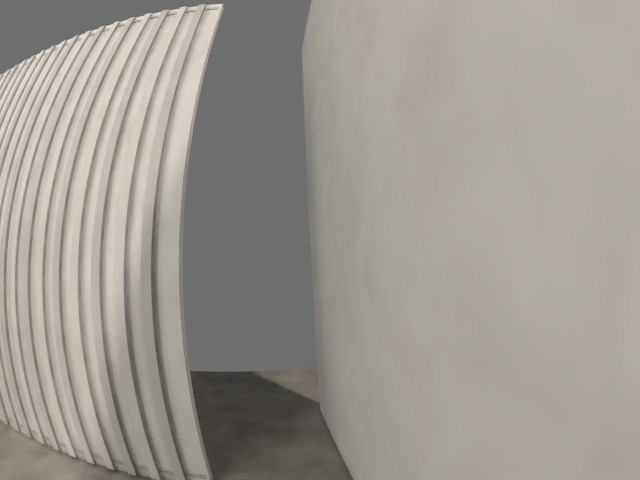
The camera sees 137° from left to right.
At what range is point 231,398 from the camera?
199.2 centimetres

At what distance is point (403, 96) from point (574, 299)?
54.2 centimetres

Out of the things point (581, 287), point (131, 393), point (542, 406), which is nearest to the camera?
point (581, 287)

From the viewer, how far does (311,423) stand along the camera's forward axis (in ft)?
5.186

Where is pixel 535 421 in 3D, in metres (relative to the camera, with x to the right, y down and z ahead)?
(0.277, 0.233, 0.206)

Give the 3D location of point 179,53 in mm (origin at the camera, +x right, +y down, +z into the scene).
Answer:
(-826, -1096, 1151)

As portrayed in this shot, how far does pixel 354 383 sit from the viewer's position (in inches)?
38.36

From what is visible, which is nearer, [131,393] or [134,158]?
[131,393]

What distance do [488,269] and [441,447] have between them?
38.3 centimetres

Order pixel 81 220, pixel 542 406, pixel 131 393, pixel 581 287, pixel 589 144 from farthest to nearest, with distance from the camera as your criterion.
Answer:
pixel 81 220
pixel 131 393
pixel 542 406
pixel 581 287
pixel 589 144

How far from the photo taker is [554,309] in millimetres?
218

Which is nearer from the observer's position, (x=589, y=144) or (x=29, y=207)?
(x=589, y=144)

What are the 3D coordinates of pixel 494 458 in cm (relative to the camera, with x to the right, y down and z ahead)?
(27.1, 34.0, 25.2)

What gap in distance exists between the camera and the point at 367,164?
2.652ft

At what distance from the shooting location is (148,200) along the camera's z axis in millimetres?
1007

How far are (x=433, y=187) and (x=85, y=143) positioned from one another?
1.643 m

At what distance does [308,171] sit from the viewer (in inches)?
79.12

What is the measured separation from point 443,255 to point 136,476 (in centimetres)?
168.7

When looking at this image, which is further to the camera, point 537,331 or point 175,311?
point 175,311

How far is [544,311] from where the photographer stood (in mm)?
232

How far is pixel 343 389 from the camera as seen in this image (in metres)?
1.139

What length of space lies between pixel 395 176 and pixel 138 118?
4.200ft

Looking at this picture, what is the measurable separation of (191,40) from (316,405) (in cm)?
276.3
